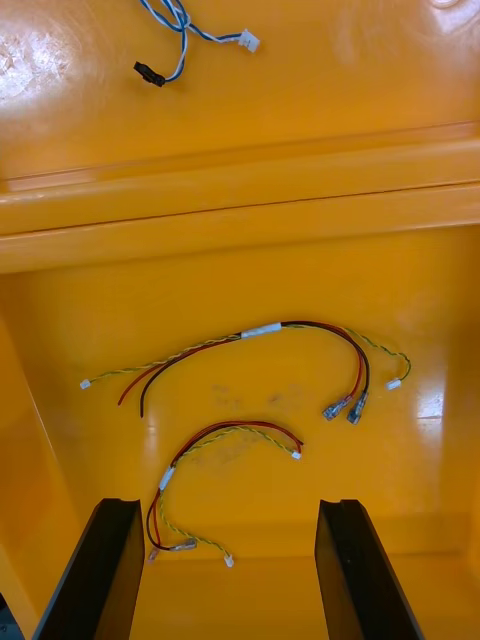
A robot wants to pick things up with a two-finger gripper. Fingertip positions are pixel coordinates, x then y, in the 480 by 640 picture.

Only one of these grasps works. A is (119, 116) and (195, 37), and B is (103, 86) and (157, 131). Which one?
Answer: A

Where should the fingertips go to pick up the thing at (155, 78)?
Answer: [[141, 106], [169, 50]]

